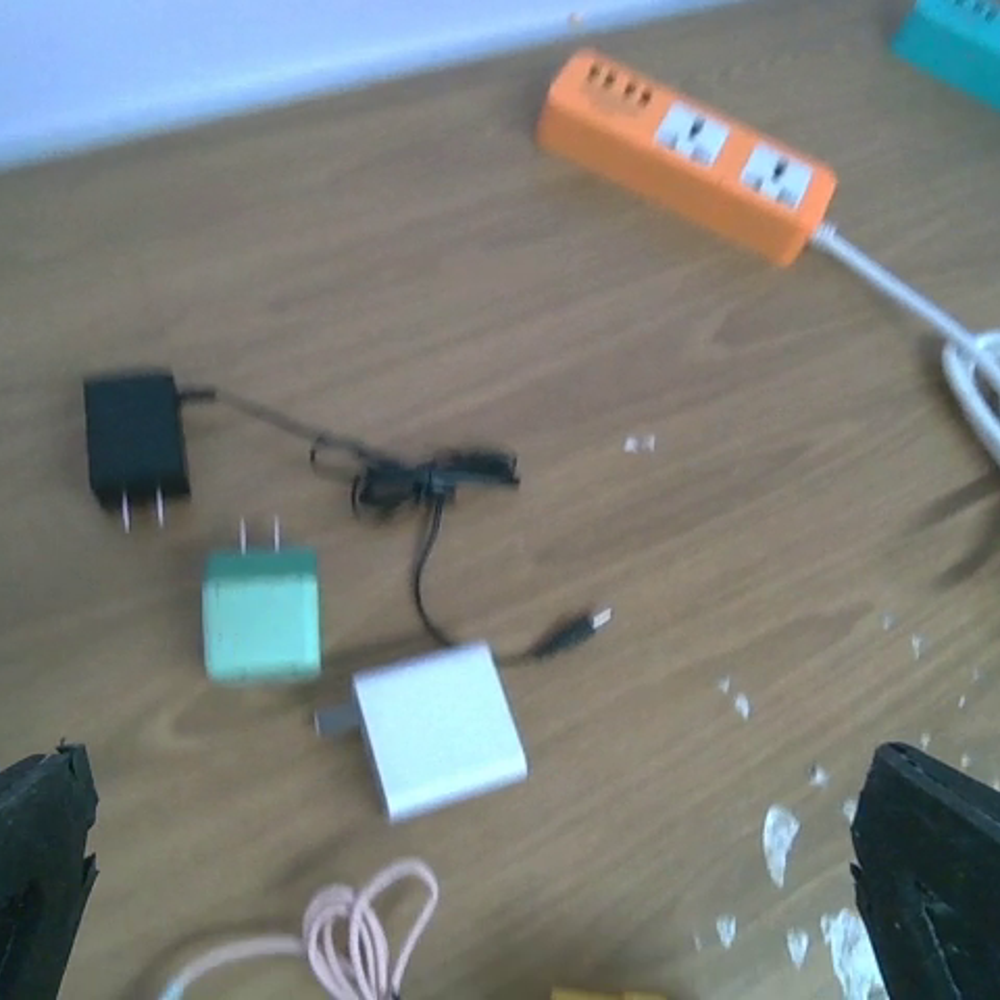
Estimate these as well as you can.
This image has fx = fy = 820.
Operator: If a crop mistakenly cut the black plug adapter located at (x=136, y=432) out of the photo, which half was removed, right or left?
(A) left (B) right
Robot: A
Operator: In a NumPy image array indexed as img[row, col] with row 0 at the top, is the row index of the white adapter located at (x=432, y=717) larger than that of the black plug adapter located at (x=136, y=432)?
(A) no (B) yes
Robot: B
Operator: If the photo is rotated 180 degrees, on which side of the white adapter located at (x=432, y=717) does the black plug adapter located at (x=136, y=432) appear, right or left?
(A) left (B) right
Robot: B
